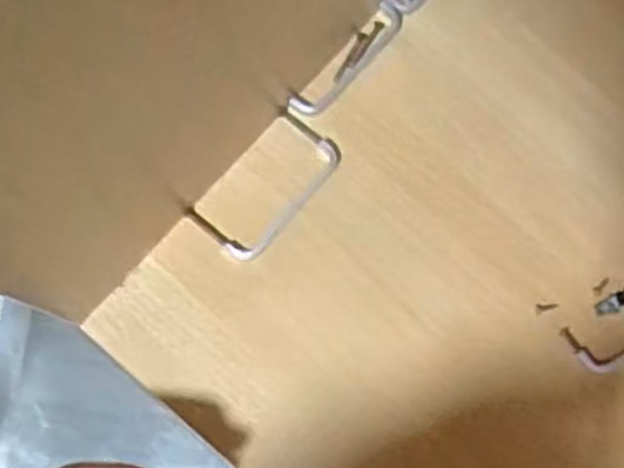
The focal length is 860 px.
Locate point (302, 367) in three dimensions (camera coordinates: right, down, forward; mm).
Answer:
(-6, 89, 568)

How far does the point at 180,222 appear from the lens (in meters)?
0.58

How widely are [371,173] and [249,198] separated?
8.5 centimetres

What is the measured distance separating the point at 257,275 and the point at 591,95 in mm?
270

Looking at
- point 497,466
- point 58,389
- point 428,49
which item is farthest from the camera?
point 58,389

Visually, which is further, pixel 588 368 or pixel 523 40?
pixel 523 40

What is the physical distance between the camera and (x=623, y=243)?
584mm

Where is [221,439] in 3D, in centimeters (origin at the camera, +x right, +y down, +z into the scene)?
(-5.9, 13.5, 56.0)

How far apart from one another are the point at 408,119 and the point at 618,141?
0.495 ft

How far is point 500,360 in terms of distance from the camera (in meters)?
0.57

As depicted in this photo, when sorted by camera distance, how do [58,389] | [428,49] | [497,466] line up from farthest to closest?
[58,389], [428,49], [497,466]

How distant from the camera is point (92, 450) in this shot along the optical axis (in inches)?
49.52

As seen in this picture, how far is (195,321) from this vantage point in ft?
1.88

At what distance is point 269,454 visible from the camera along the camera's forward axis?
55.7cm

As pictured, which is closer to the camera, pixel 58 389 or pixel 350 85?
pixel 350 85

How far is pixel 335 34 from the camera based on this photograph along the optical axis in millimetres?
606

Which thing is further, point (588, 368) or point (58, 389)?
point (58, 389)

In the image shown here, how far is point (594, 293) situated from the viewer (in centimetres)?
57.6

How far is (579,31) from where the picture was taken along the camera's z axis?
2.039 feet

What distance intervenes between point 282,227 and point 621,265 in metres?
0.23

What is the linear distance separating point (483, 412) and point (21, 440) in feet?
2.94

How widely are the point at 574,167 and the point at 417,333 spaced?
6.47 inches

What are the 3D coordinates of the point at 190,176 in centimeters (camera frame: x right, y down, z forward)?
(-8.1, -3.8, 58.9)
